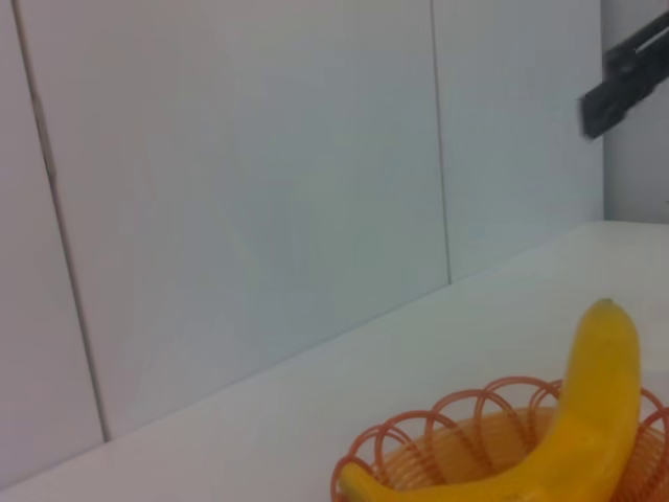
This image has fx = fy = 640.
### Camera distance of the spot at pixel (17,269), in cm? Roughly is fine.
41 cm

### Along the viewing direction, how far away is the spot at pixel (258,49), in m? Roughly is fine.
0.51 m

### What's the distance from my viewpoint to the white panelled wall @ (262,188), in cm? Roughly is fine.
53 cm

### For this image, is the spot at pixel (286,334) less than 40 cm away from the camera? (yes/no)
no

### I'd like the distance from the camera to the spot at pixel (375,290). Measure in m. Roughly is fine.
0.63 m

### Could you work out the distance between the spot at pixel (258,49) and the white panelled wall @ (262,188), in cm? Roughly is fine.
11 cm

